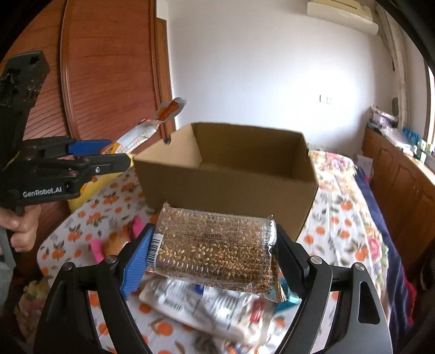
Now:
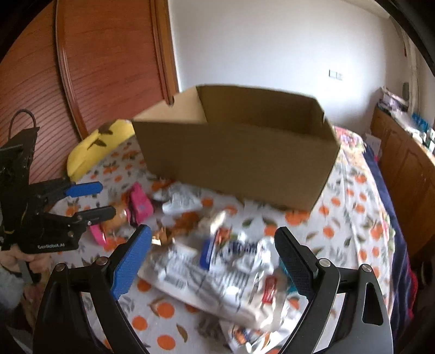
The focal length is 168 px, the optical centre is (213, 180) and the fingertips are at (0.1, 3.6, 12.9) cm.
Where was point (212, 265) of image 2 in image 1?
[206, 291]
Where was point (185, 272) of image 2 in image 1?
[182, 297]
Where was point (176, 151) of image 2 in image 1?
[173, 191]
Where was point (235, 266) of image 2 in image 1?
[226, 291]
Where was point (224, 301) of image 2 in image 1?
[216, 321]
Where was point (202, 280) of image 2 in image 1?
[197, 304]
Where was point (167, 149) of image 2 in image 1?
[165, 188]
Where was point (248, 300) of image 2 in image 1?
[237, 320]
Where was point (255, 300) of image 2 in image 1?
[244, 320]
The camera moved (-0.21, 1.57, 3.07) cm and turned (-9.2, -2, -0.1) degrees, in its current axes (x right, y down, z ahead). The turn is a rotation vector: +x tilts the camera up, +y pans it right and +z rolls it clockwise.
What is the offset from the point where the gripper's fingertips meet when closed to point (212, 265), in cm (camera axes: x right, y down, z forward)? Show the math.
Same point in image 1: (206, 291)
Lens distortion: too large to triangulate
Depth by eye ≈ 17.4 cm
Right of the camera ≈ -0.1 cm
Down from the camera ≈ 9.7 cm
From the fingertips = (right, down, depth) − fingertips = (-0.1, 9.7, 17.4) − (0.1, 3.6, 12.9) = (-0.2, 6.1, 4.5) cm
Would the fingertips close on that exact spot? no
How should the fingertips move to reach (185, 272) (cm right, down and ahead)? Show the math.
Same point in image 1: (182, 297)
Lens distortion: too large to triangulate
Depth by eye ≈ 16.3 cm
Right of the camera ≈ -3.2 cm
Down from the camera ≈ 10.1 cm
From the fingertips = (right, down, depth) − fingertips = (-3.2, 10.1, 16.3) − (0.1, 3.6, 12.9) = (-3.3, 6.5, 3.4) cm
Would the fingertips close on that exact spot? no
